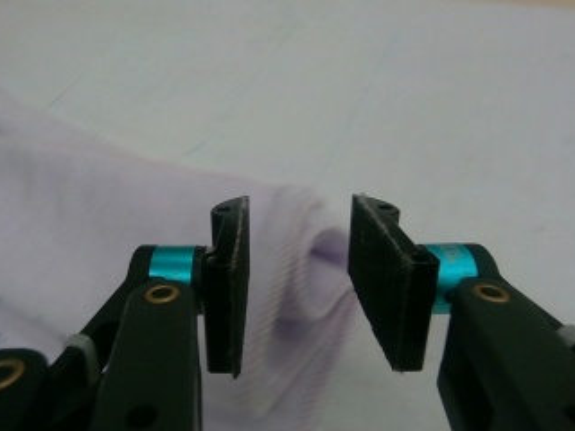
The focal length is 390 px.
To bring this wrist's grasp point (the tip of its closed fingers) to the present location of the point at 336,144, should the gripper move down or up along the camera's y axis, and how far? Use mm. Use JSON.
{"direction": "up", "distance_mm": 43}

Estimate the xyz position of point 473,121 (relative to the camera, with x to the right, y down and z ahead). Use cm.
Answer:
(9.4, -4.8, 20.4)

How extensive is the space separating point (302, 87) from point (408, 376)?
16.8cm

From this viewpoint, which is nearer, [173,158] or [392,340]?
[392,340]

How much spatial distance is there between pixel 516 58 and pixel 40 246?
0.905ft

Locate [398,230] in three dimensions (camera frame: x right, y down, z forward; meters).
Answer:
(0.024, 0.003, 0.087)

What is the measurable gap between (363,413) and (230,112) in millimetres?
173

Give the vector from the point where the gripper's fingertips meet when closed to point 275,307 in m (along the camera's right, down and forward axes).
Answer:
(-0.005, 0.026, 0.026)

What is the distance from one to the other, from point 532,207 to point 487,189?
1.8cm

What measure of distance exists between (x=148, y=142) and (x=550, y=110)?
214 millimetres

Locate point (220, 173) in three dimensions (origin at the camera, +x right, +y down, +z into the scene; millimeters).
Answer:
(-36, -22, 205)

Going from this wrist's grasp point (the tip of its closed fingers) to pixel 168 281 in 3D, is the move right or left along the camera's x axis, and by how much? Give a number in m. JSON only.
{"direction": "left", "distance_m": 0.023}

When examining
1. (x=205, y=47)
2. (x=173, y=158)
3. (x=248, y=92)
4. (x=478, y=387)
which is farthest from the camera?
(x=205, y=47)

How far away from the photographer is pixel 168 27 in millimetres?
301

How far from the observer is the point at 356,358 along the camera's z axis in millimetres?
144

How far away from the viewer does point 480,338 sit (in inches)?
2.46

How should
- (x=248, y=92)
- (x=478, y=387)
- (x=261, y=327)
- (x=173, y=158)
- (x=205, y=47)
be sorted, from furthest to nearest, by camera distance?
(x=205, y=47), (x=248, y=92), (x=173, y=158), (x=261, y=327), (x=478, y=387)

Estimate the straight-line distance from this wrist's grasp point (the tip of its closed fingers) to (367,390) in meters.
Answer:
0.07

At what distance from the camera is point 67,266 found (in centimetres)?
18.0

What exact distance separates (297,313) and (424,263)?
79mm

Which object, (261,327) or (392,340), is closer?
(392,340)

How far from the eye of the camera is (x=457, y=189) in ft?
0.59

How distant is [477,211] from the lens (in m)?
0.17

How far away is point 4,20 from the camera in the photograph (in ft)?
1.18

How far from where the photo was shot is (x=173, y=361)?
5.4cm

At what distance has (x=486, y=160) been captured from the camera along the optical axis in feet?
0.62

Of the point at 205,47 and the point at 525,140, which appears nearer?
the point at 525,140
